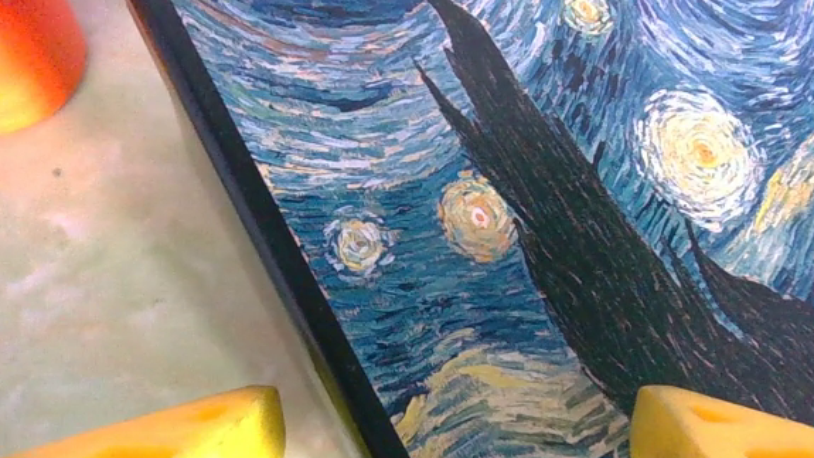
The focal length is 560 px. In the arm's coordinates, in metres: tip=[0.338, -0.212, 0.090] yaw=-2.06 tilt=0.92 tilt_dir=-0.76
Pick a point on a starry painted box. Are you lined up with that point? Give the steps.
Starry painted box: at (606, 151)
Spot straight below the gripper: (456, 380)
Error right in the picture ≈ 0.029 m
Error up in the picture ≈ 0.045 m
Picture right, in the arm's axes = (cos(yaw), sin(yaw)) = (cos(-2.06), sin(-2.06)) = (-0.470, -0.883)
Picture up, in the arm's axes = (-sin(yaw), cos(yaw)) = (0.883, -0.470)
Move = error right × picture right + error up × picture up = 0.029 × (-0.470, -0.883) + 0.045 × (0.883, -0.470) = (0.026, -0.047) m
Target = tip + move = (0.338, -0.212) + (0.026, -0.047) = (0.364, -0.259) m
Length of the move = √(0.026² + (-0.047)²) = 0.054 m
Lined up (within 0.02 m)? 0.054 ≥ 0.02, so no
